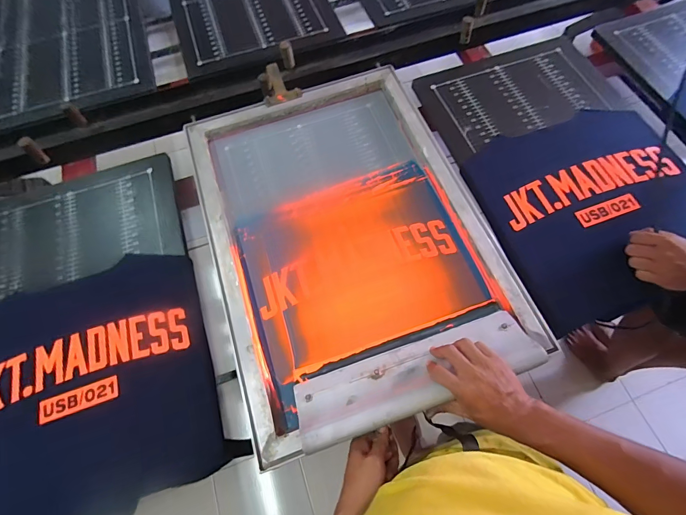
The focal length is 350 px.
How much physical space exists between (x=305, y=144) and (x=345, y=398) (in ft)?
1.631

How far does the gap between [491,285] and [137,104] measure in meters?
0.846

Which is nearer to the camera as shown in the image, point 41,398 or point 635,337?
point 41,398

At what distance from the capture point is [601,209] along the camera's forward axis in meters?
0.619

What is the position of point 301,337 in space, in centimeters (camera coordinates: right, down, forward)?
(-6.7, 13.0, 56.0)

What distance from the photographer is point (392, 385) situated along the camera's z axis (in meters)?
0.481

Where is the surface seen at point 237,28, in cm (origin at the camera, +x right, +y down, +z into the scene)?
(-25.9, -56.2, 86.6)

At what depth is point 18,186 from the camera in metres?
1.257

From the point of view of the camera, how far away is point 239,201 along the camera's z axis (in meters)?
0.672

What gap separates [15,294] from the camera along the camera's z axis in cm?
62.3

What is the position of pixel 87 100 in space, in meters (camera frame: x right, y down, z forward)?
(-0.537, -0.330, 0.748)

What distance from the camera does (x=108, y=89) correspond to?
2.570ft

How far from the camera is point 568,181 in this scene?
651 millimetres

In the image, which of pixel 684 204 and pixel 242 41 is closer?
pixel 684 204

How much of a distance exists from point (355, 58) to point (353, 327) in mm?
623

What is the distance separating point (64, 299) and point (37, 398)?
0.521 feet

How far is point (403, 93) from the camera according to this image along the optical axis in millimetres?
736

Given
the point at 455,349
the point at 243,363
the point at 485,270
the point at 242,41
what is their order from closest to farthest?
the point at 455,349, the point at 243,363, the point at 485,270, the point at 242,41

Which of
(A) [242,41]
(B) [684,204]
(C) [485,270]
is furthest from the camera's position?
(A) [242,41]

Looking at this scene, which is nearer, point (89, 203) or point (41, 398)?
point (41, 398)

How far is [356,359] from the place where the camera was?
53.6cm

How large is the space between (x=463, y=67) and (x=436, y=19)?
12.6cm

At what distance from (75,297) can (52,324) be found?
5.3 cm
